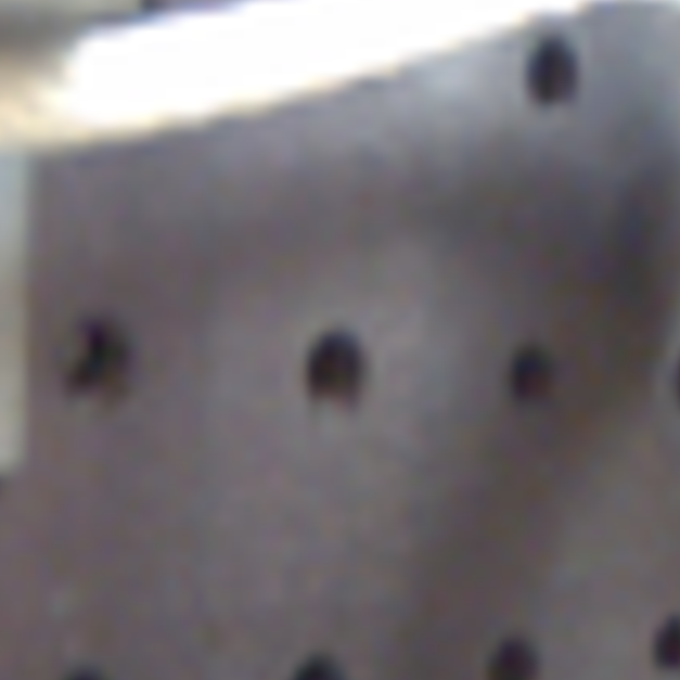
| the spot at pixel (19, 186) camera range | 0.110 metres |
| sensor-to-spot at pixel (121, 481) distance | 0.120 metres |
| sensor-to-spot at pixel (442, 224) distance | 0.135 metres |
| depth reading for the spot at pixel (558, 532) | 0.147 metres |
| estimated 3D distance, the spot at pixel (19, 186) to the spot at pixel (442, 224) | 0.045 metres |
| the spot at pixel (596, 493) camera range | 0.149 metres |
